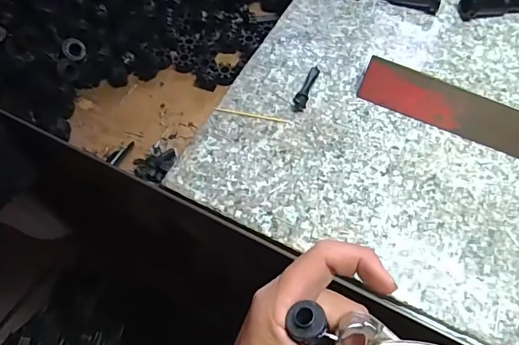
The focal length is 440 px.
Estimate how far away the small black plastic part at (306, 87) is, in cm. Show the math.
Edge pixels: (314, 66), (296, 112)
Physical size: about 4.2 cm
Size in pixels = sqrt((314 - 296)^2 + (112 - 66)^2) = 49 px
Distance from the camera = focal length * physical size / size in pixels = 440 * 4.2 / 49 = 37.7 cm
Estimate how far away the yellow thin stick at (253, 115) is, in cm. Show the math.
Edge pixels: (214, 109), (290, 122)
Physical size: about 6.2 cm
Size in pixels = sqrt((290 - 214)^2 + (122 - 109)^2) = 77 px
Distance from the camera = focal length * physical size / size in pixels = 440 * 6.2 / 77 = 35.4 cm
